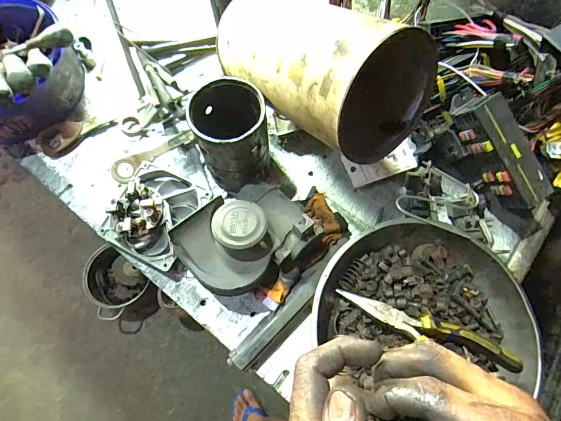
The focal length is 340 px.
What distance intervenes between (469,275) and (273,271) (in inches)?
9.59

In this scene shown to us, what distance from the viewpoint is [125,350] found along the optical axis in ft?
4.110

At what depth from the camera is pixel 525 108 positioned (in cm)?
42.1

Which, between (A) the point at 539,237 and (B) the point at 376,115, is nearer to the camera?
(B) the point at 376,115

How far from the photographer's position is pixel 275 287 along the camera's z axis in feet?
1.372

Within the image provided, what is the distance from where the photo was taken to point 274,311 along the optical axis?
40.6 cm

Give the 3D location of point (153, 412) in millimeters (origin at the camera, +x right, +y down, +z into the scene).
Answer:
(-442, 701, 1193)

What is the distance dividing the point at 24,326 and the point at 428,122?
4.972 feet

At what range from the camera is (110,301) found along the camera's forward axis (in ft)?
4.124

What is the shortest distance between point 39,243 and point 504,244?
5.252ft

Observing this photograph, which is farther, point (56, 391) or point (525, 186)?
point (56, 391)

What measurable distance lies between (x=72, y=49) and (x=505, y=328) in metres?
0.731

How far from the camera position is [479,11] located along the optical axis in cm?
46.4

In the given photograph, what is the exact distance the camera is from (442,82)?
1.488ft

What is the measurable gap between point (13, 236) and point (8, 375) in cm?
54.0

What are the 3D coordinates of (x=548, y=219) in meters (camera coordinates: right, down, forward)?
(0.373, 0.013, 0.479)

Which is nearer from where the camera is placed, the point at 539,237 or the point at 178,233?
the point at 178,233

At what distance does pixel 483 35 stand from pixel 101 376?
1.440 meters

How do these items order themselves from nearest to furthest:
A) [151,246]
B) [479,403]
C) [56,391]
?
[479,403], [151,246], [56,391]

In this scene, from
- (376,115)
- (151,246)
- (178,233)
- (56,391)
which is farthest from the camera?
(56,391)

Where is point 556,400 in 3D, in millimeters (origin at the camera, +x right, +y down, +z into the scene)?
(942, 651, 1175)

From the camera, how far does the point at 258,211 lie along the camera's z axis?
0.389 meters

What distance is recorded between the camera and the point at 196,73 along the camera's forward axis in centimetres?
56.1
